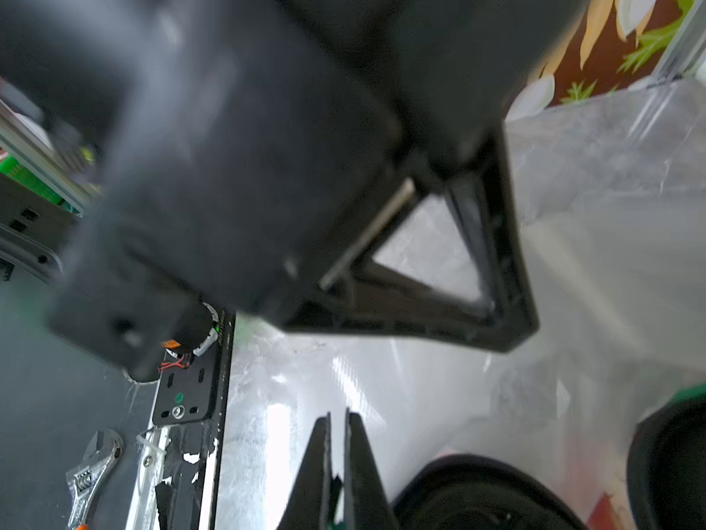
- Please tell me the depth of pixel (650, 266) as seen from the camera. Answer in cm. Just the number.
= 34.2
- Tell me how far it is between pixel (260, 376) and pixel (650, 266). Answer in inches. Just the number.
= 17.2
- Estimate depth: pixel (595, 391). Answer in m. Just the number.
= 0.289
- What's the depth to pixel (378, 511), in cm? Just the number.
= 6.4
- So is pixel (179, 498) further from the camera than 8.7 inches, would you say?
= yes
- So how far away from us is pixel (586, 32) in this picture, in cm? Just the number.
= 46.8
